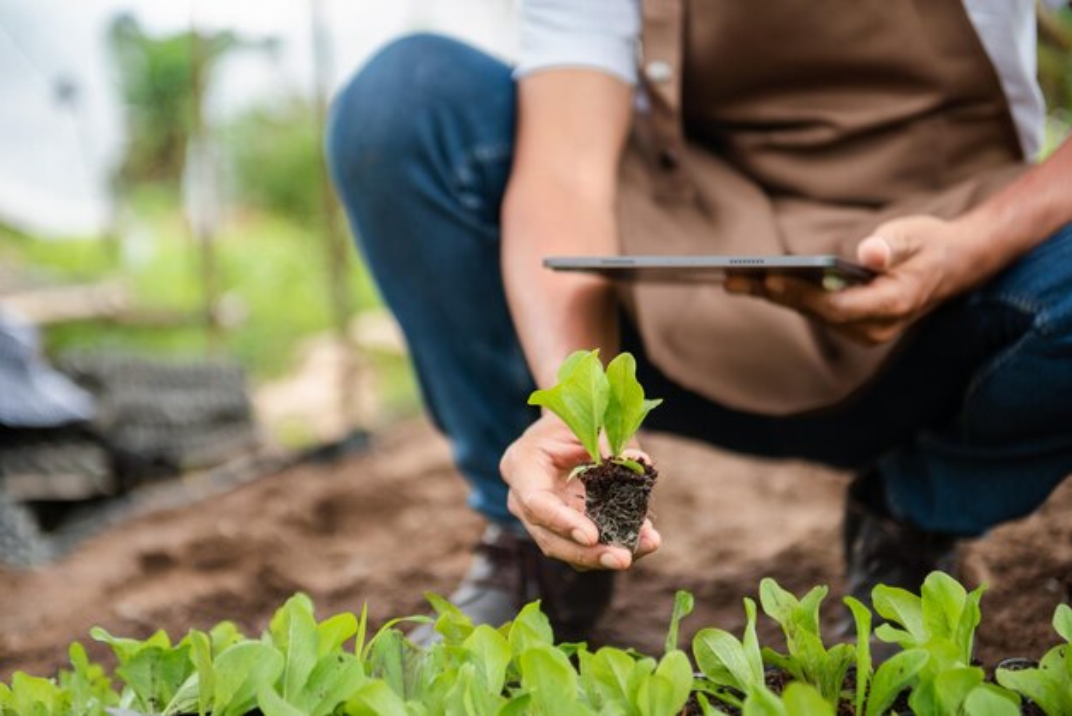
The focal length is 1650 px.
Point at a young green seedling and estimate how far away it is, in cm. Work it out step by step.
Pixel: (613, 422)
Endpoints: (586, 352), (631, 550)
Span in pixels = √((631 - 586)² + (550 - 352)²) = 203 px
Real span ≈ 12.9 cm
Distance from the camera = focal length · real span / span in pixels = 1650 · 12.9 / 203 = 104.9 cm
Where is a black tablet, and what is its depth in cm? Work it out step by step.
Pixel: (718, 266)
Endpoints: (543, 262), (872, 273)
Span in pixels = √((872 - 543)² + (273 - 262)²) = 329 px
Real span ≈ 23.7 cm
Distance from the camera = focal length · real span / span in pixels = 1650 · 23.7 / 329 = 118.9 cm
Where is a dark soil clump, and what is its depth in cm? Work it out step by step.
Pixel: (617, 501)
Endpoints: (615, 463), (624, 547)
Span in pixels = √((624 - 615)² + (547 - 463)²) = 84 px
Real span ≈ 5.5 cm
Distance from the camera = focal length · real span / span in pixels = 1650 · 5.5 / 84 = 108.0 cm
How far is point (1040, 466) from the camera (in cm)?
142.6
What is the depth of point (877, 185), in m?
1.50
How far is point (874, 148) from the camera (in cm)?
150.9
